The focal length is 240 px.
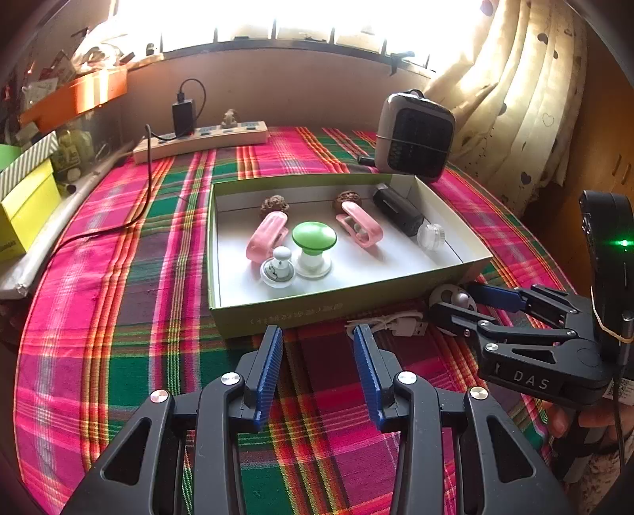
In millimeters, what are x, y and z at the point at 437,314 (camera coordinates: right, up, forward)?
(88, -33, 160)

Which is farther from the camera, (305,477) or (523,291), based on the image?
(523,291)

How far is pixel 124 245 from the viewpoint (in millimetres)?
191

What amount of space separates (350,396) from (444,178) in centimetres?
42.3

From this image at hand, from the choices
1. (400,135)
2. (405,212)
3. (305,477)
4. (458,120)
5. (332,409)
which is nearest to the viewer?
(305,477)

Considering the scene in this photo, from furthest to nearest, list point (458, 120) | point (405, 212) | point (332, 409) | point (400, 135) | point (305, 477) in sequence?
point (458, 120), point (400, 135), point (405, 212), point (332, 409), point (305, 477)

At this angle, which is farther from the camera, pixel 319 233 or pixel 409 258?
pixel 409 258

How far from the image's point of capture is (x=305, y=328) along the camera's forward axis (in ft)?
0.54

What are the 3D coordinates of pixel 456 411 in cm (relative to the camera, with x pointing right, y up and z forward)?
(4.7, -4.7, 6.2)

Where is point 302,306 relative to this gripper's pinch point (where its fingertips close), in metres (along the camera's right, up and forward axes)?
(-0.008, 0.013, 0.012)

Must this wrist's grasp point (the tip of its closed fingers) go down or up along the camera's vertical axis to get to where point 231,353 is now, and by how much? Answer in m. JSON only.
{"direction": "down", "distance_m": 0.019}

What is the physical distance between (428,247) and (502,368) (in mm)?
154

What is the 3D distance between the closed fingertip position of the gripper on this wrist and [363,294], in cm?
4.2

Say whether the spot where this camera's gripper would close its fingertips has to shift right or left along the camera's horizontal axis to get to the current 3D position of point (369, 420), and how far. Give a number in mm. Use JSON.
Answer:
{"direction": "right", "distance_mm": 32}

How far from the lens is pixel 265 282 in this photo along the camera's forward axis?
0.559ft

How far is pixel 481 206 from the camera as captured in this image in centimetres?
34.4

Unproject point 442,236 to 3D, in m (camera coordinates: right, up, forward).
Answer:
(0.122, 0.032, 0.214)

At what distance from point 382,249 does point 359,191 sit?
0.09m

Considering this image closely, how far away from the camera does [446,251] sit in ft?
0.77

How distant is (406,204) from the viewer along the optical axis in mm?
237

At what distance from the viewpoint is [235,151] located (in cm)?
35.3

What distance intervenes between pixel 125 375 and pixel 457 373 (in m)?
0.23

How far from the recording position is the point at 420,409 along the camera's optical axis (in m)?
0.06

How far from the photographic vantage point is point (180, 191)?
261 mm

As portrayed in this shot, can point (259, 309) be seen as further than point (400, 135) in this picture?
No

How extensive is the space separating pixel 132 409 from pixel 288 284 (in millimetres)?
143

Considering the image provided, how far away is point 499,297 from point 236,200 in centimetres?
26.3
